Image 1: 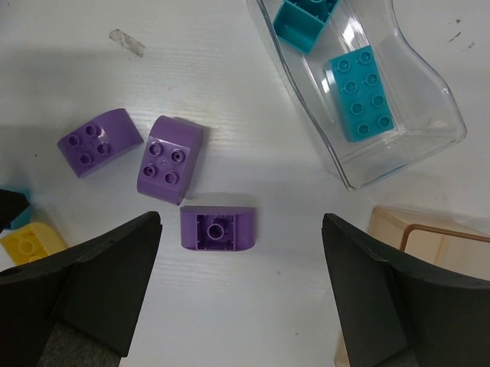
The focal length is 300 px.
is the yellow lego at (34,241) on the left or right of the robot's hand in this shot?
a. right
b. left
b

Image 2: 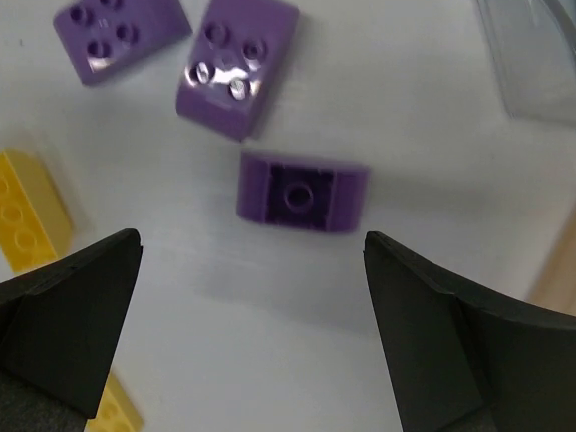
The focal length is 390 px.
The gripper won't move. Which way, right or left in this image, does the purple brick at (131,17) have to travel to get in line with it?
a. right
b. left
a

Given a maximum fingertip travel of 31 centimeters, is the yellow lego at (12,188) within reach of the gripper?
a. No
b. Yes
b

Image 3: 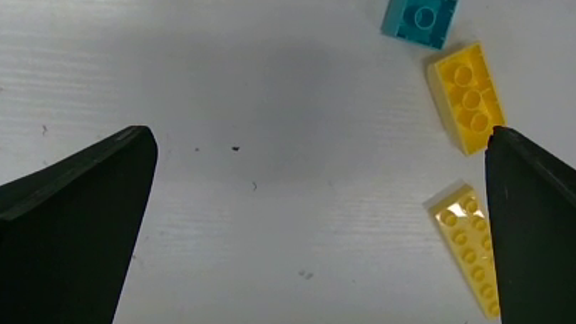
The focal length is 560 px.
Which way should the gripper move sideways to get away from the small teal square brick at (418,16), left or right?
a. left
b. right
a

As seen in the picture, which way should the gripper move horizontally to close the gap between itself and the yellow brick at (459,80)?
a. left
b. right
b

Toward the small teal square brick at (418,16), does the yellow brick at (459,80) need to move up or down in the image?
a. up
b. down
a

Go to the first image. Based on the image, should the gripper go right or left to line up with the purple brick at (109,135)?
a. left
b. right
a

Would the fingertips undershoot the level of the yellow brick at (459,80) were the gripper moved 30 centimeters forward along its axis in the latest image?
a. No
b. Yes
a

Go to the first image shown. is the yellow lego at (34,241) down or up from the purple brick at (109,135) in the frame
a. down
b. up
a

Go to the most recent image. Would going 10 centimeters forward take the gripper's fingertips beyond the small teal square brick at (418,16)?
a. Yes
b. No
b

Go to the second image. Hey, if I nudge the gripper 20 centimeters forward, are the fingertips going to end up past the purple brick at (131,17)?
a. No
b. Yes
b

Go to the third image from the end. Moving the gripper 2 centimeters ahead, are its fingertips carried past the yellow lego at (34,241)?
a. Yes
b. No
b

